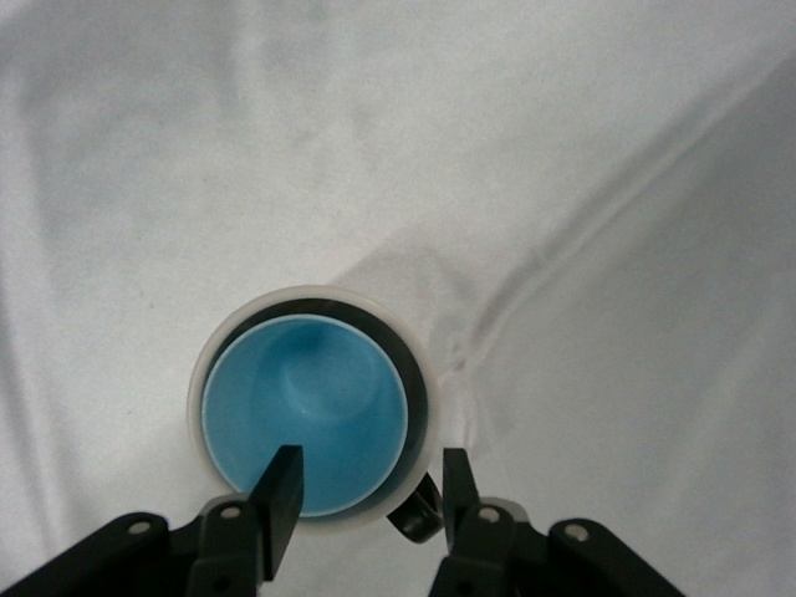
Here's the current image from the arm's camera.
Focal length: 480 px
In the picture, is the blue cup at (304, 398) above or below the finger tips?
Above.
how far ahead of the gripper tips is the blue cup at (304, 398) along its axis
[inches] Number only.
3.2
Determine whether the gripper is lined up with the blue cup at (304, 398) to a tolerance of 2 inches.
Yes.
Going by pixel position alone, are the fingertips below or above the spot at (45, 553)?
Above.
